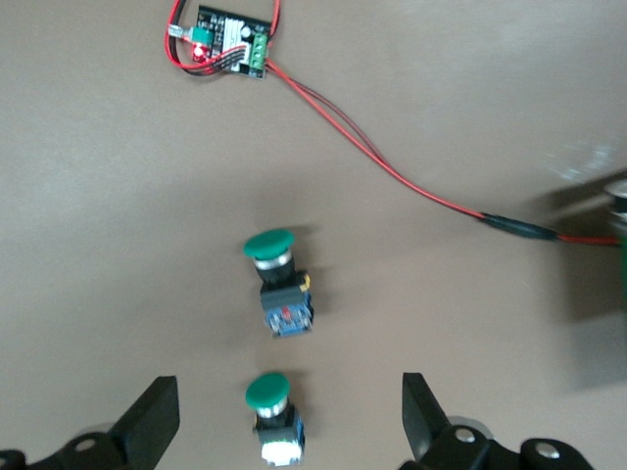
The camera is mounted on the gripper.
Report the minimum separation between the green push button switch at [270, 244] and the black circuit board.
Approx. 10.9 centimetres
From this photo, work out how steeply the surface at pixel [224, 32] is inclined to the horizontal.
Approx. 8 degrees
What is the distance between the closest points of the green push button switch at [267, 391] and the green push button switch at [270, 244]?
Approx. 11.9 centimetres
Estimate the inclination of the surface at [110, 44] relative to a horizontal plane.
Approx. 0 degrees
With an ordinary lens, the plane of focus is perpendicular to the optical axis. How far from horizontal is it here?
Approx. 18 degrees
